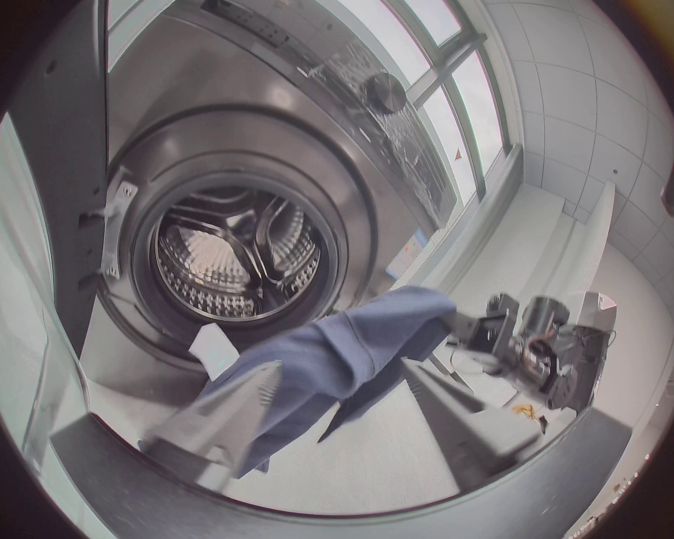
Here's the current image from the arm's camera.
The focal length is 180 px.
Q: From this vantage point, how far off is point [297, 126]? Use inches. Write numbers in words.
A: seven inches
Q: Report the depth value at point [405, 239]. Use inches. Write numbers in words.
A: thirteen inches
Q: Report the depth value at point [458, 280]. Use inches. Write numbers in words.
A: seventy-six inches
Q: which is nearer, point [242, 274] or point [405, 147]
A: point [405, 147]
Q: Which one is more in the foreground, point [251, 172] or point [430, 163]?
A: point [251, 172]
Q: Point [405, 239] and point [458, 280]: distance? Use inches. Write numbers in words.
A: eighty-two inches
